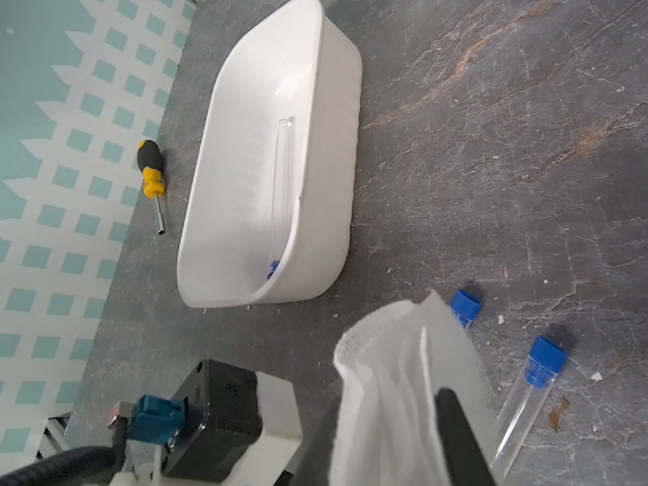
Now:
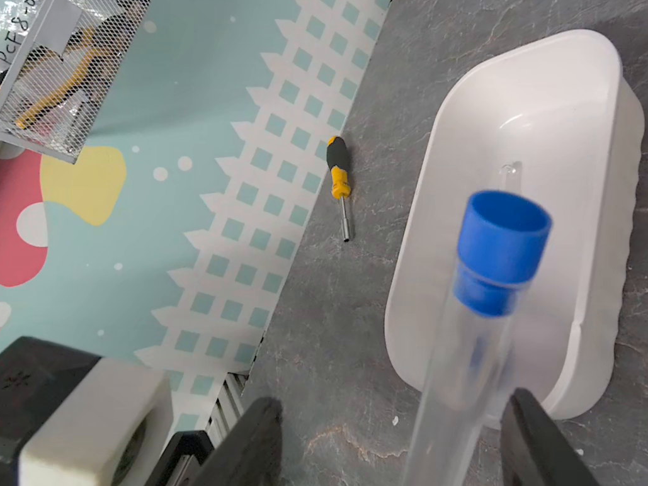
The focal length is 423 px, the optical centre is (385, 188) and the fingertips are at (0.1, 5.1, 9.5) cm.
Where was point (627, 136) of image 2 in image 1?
[339, 68]
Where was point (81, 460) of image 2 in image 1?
out of view
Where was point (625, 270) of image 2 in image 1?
[353, 171]
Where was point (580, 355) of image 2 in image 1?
[302, 222]
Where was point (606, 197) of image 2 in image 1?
[319, 109]
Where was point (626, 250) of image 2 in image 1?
[353, 157]
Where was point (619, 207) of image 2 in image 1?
[338, 121]
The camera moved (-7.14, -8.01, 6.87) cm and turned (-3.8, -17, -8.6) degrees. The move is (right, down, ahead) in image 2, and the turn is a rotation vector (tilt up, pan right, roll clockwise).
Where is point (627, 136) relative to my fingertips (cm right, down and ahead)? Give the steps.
Match in image 1: (339, 68)
Lens distortion: small
Without the rotation = (339, 68) rotated by (3.8, 17, 8.6) degrees = (487, 38)
Parallax in x = 487 - 627 = -140 px
Pixels from centre = 487 - 385 = 102 px
Depth = (focal length * move right - pixels from centre * move ahead) / parallax = (423 * (-7.14) - 102 * 6.87) / (-140) = (-3020.22 - 700.74) / (-140) = -3720.96 / (-140) = 26.6 cm
Right of the camera: about 15.2 cm
Down from the camera: about -3.1 cm
From the fingertips = (right, down, depth) - fingertips = (15.2, -3.1, 26.6) - (0.1, 5.1, 9.5) = (15.1, -8.2, 17.1) cm
Between the fingers? no
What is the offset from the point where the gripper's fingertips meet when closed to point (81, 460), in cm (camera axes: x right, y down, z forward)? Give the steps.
Match in image 1: out of view, so can't triangulate
Depth: about 10.0 cm
Right of the camera: about -7.2 cm
Down from the camera: about 6.0 cm
From the fingertips = (right, down, depth) - fingertips = (-7.2, 6.0, 10.0) - (0.1, 5.1, 9.5) = (-7.3, 0.9, 0.5) cm
Between the fingers? no
